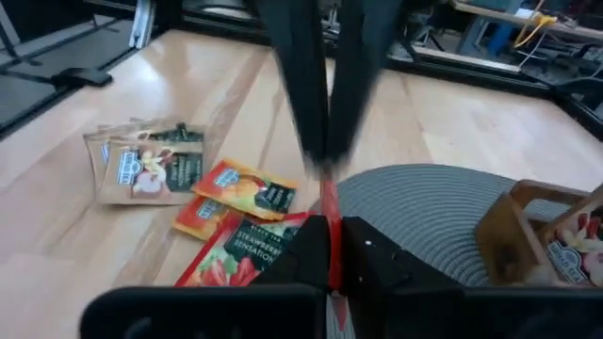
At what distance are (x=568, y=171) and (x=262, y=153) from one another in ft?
1.263

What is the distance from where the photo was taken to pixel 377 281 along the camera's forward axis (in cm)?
6.4

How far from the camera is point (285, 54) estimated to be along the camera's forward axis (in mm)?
90

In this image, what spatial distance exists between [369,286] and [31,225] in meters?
0.251

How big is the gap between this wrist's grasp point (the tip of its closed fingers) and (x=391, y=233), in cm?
16.7

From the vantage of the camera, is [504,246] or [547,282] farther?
[504,246]

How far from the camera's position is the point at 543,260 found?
0.196 m

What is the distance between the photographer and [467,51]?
2232 mm

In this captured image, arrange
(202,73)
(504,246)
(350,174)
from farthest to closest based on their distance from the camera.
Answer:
(202,73) > (350,174) > (504,246)

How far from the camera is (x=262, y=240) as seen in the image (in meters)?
0.222

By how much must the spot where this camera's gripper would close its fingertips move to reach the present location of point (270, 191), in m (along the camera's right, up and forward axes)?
(-0.038, 0.000, 0.157)

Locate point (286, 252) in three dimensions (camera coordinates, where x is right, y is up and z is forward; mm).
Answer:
(-4, -20, 74)

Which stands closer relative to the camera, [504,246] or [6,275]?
[6,275]

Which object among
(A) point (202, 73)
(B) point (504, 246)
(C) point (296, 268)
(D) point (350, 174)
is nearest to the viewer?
(C) point (296, 268)

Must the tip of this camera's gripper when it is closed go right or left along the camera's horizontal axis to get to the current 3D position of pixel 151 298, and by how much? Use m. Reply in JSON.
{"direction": "left", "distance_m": 0.028}

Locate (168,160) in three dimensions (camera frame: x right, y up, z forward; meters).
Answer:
(-0.118, 0.009, 0.266)

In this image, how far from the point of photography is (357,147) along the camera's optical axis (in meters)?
0.351

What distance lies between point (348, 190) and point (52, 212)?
0.239m

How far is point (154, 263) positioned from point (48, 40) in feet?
9.373

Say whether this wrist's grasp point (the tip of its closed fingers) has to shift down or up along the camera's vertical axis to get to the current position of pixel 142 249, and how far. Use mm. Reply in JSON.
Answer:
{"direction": "down", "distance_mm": 37}

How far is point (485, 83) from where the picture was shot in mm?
561

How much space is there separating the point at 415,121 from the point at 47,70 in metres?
2.447

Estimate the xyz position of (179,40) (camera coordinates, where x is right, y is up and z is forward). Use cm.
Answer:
(-20.8, 22.1, 51.1)

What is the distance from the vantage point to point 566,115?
525mm

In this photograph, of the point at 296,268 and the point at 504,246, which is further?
the point at 504,246

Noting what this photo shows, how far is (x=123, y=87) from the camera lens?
1.214ft

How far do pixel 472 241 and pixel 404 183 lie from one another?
8.1 cm
